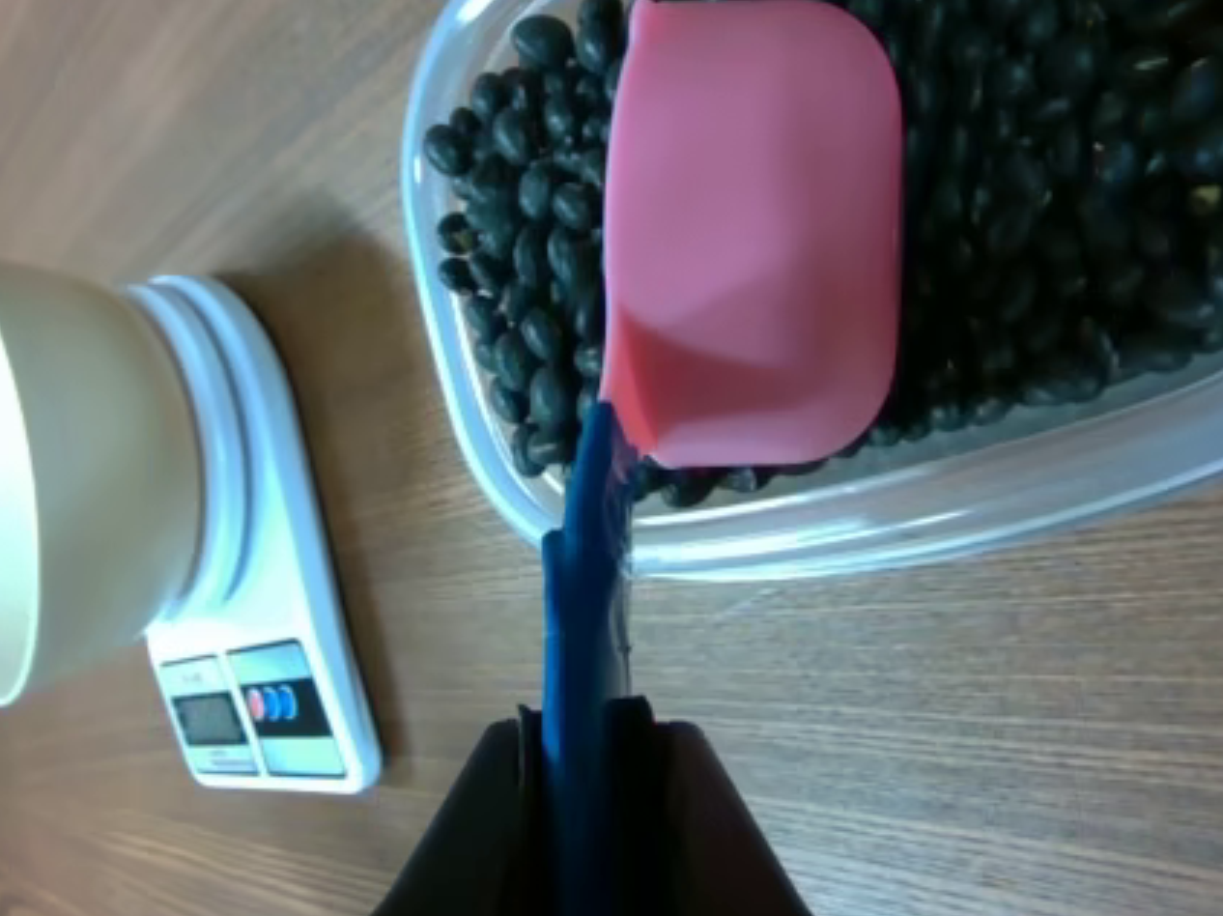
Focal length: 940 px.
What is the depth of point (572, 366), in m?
0.170
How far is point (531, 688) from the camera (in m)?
0.296
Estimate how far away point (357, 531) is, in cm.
35.2
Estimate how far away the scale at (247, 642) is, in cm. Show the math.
True span ≈ 21.1 cm
Opposite edges: (159, 278), (286, 790)
Apparent span = √((286 - 159)² + (790 - 278)²) = 528 px
Distance from the camera = focal length · true span / apparent span = 940 · 21.1 / 528 = 37.6 cm
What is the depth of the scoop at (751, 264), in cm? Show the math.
True span ≈ 6.6 cm
Opposite edges: (748, 463), (756, 0)
Apparent span = √((756 - 748)² + (463 - 0)²) = 463 px
Distance from the camera = focal length · true span / apparent span = 940 · 6.6 / 463 = 13.4 cm
